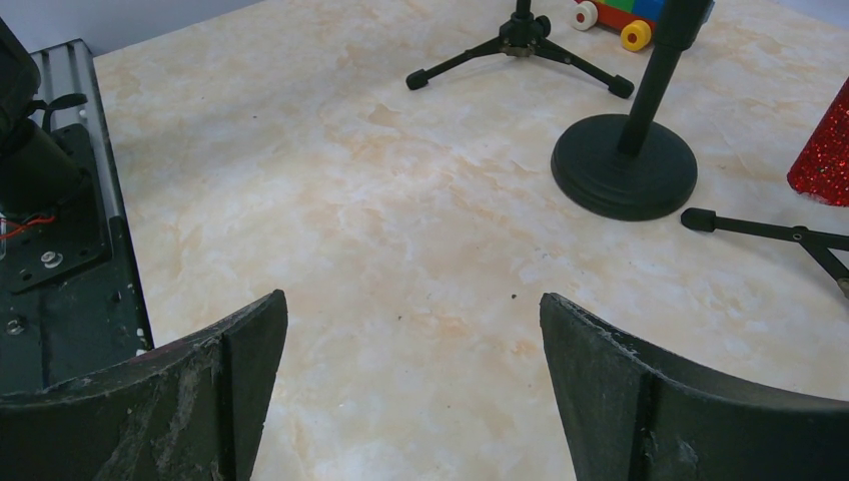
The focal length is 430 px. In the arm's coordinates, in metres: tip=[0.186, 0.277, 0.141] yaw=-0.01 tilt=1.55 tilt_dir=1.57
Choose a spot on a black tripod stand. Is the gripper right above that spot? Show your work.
Black tripod stand: pixel (520, 40)
Going straight down, the gripper lands at: (432, 420)
Error right in the picture ≈ 0.093 m
Error up in the picture ≈ 0.354 m
Picture right, in the arm's axes = (cos(yaw), sin(yaw)) = (cos(-0.01), sin(-0.01)) = (1.000, -0.010)
Picture up, in the arm's axes = (-sin(yaw), cos(yaw)) = (0.010, 1.000)
Move = error right · picture right + error up · picture up = 0.093 · (1.000, -0.010) + 0.354 · (0.010, 1.000) = (0.097, 0.353) m
Goal = tip + move = (0.186, 0.277) + (0.097, 0.353) = (0.283, 0.630) m
Distance to move = √(0.097² + 0.353²) = 0.366 m
Lined up (within 0.02 m)? 0.366 ≥ 0.02, so no
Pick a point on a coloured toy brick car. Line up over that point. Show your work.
Coloured toy brick car: pixel (635, 27)
Going straight down, the gripper lands at: (432, 420)
Error right in the picture ≈ 0.212 m
Error up in the picture ≈ 0.368 m
Picture right, in the arm's axes = (cos(yaw), sin(yaw)) = (cos(-0.01), sin(-0.01)) = (1.000, -0.010)
Picture up, in the arm's axes = (-sin(yaw), cos(yaw)) = (0.010, 1.000)
Move = error right · picture right + error up · picture up = 0.212 · (1.000, -0.010) + 0.368 · (0.010, 1.000) = (0.216, 0.366) m
Goal = tip + move = (0.186, 0.277) + (0.216, 0.366) = (0.402, 0.643) m
Distance to move = √(0.216² + 0.366²) = 0.425 m
Already lined up (within 0.02 m)? 0.425 ≥ 0.02, so no
